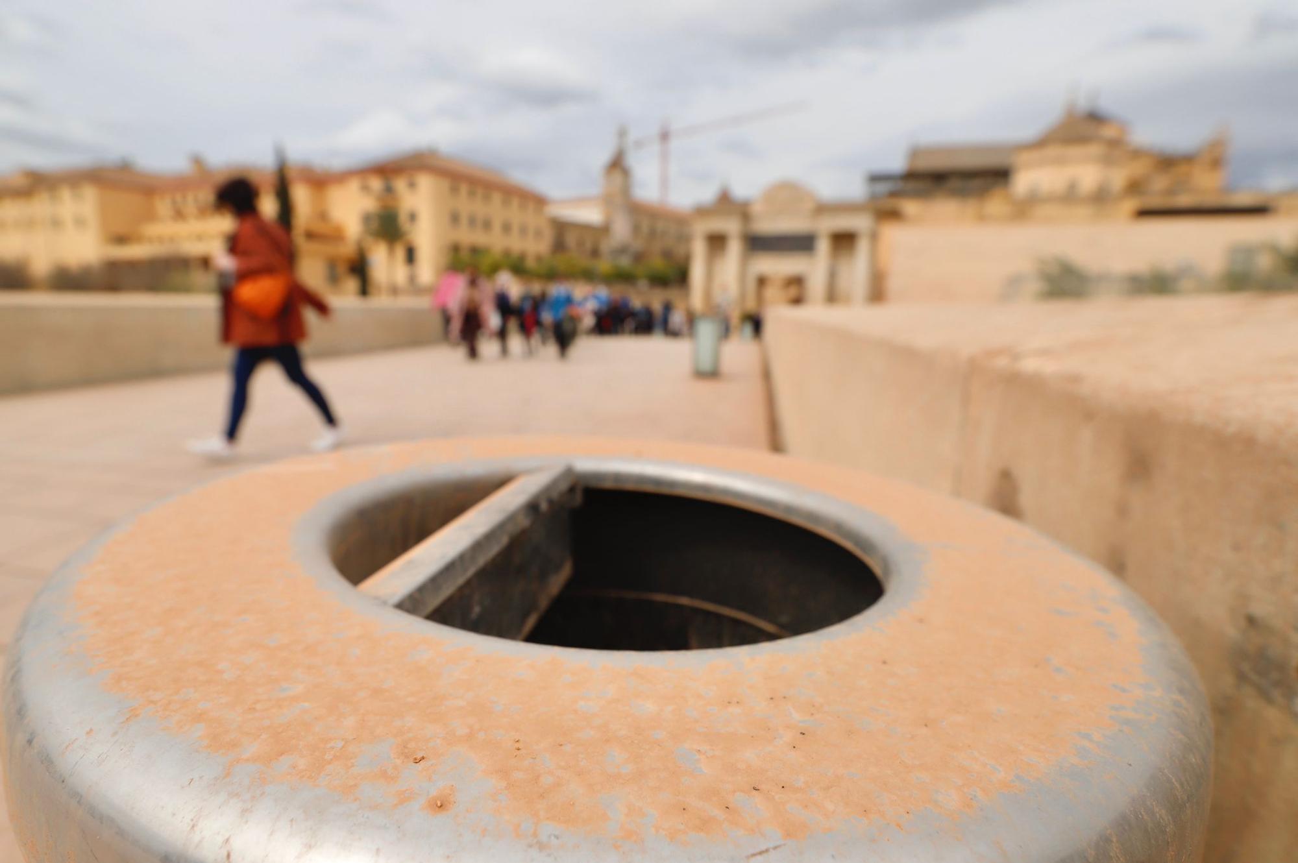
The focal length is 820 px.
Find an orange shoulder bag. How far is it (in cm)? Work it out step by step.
Location: (263, 291)
Endpoints: (244, 309), (292, 265)
Span in the image = sqrt((292 - 244)^2 + (309 - 265)^2) = 65 px
Real span: about 37.7 cm
Distance from the camera = focal length * real span / span in the image = 820 * 37.7 / 65 = 475.6 cm
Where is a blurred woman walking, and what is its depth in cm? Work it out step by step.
Location: (261, 314)
Endpoints: (245, 179), (315, 449)
Span in the image = sqrt((315 - 245)^2 + (449 - 179)^2) = 279 px
Real span: about 163.6 cm
Distance from the camera = focal length * real span / span in the image = 820 * 163.6 / 279 = 480.8 cm
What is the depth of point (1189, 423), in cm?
154.6
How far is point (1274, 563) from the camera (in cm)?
142.5
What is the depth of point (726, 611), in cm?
218.4
